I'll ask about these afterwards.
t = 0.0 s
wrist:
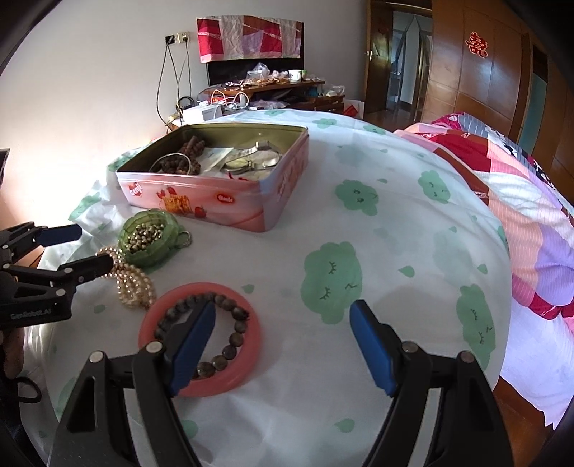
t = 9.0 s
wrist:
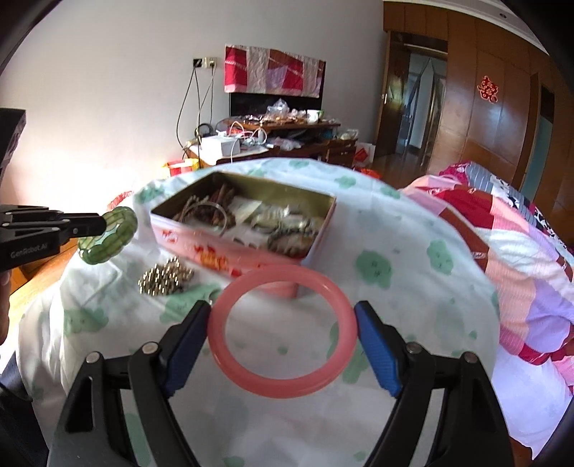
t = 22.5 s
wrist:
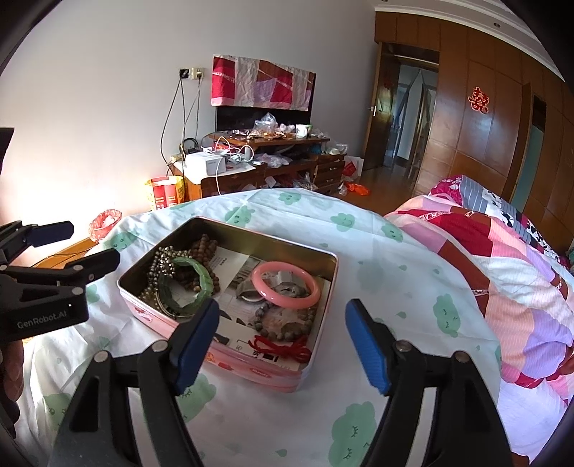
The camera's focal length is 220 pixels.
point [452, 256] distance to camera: 39.2 cm
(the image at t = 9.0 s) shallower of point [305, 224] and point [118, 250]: Point [118, 250]
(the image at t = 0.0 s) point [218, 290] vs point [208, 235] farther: Point [208, 235]
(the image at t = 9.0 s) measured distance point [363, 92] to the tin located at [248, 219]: 278.5 cm
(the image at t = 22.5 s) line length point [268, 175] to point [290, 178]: 29.5 cm
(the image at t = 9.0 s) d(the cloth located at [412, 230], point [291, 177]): 25.1 cm
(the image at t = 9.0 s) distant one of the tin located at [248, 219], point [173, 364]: The tin located at [248, 219]
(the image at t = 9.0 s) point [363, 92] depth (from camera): 210.0 cm
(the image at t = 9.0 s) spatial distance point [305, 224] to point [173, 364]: 24.6 cm
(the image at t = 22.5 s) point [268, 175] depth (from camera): 140.8 cm
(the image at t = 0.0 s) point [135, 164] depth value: 22.5 cm
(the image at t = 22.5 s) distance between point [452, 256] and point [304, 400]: 45.9 cm
